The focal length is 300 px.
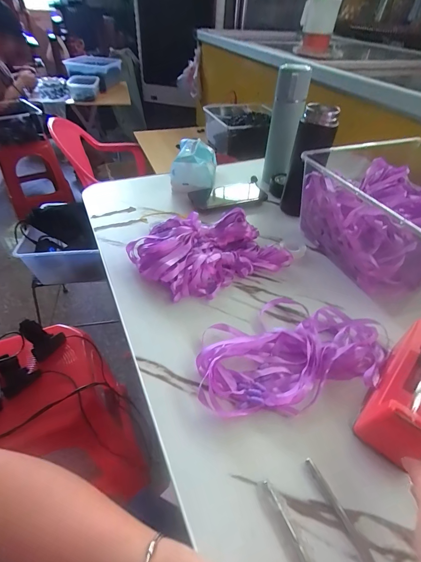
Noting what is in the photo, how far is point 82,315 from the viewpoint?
1.343 m

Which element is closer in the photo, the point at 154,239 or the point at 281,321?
the point at 281,321

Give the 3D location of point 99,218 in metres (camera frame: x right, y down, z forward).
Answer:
(-0.226, -0.128, 0.604)

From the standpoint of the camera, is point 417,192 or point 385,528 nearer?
point 385,528

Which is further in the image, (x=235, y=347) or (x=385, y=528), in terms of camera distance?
(x=235, y=347)

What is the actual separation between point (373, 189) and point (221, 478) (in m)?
0.528

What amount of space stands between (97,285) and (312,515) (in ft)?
4.422

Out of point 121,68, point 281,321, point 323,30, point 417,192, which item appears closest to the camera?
point 281,321

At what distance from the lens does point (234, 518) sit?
0.867ft

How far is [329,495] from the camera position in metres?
0.278

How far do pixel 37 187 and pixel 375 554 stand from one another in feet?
8.228

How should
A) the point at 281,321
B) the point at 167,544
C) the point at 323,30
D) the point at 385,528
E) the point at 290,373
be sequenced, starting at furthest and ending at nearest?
the point at 323,30 > the point at 281,321 > the point at 290,373 > the point at 385,528 > the point at 167,544

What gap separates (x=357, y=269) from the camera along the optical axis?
0.482m

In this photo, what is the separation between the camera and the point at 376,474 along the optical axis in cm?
29.2

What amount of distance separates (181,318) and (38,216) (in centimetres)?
78.6

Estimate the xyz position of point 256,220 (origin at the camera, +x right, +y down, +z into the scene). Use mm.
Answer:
(95, -125, 608)

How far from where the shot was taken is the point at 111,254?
0.528 m

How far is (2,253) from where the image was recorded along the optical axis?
1538mm

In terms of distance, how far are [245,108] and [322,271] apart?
3.994 feet

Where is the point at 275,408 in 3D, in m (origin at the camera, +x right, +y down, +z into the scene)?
(0.073, 0.142, 0.330)

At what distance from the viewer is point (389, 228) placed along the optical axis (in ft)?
1.511

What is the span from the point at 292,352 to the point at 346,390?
0.247 feet

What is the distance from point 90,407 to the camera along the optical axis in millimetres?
589
